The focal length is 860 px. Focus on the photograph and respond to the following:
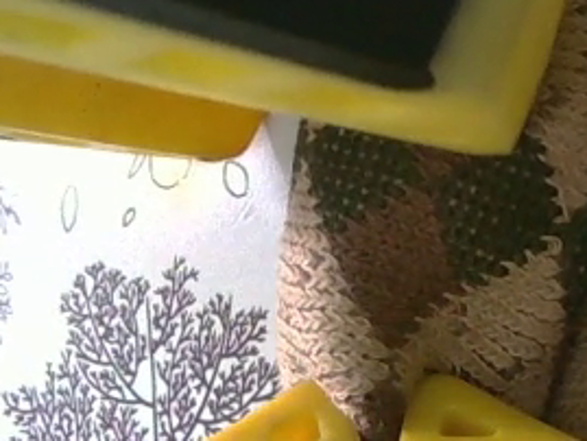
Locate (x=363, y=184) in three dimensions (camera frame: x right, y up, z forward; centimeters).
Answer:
(0.7, 0.4, 8.4)

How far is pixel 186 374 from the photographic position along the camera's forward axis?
13.4 cm

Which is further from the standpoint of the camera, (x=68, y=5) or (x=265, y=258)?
(x=265, y=258)

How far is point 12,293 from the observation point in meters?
0.16

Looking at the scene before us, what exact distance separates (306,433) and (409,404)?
11 mm

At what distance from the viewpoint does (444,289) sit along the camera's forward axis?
0.09m

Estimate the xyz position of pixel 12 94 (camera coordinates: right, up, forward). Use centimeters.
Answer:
(-3.6, 1.6, 11.2)

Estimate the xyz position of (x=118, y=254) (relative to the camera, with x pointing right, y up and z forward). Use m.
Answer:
(-0.028, -0.005, 0.144)

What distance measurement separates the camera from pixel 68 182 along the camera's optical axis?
6.00 inches

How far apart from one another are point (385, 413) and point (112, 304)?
0.231ft

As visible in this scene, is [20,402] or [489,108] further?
[20,402]

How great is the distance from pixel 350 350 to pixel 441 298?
11 mm

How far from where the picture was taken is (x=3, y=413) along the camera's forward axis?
0.504 ft

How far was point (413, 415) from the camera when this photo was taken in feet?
0.28

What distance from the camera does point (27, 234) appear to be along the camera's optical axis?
156 mm

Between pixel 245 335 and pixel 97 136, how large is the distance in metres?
0.04

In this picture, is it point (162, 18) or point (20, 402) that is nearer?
point (162, 18)

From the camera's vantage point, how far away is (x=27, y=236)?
15.6 centimetres

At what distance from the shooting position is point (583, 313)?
91 millimetres

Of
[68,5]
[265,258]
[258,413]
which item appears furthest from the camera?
[265,258]

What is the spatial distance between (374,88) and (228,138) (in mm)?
83

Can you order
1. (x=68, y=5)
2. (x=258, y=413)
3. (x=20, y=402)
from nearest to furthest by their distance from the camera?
(x=68, y=5), (x=258, y=413), (x=20, y=402)

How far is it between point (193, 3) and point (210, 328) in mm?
97
